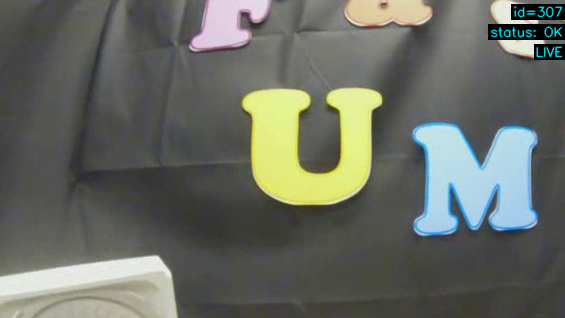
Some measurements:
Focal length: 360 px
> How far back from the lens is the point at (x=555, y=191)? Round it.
77 centimeters
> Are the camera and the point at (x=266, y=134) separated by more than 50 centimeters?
Yes
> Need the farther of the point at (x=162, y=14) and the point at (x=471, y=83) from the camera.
The point at (x=162, y=14)
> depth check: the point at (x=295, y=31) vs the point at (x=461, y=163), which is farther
The point at (x=295, y=31)
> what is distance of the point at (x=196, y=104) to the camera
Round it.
96 centimeters
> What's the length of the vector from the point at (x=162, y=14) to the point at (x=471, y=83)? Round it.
98 centimeters
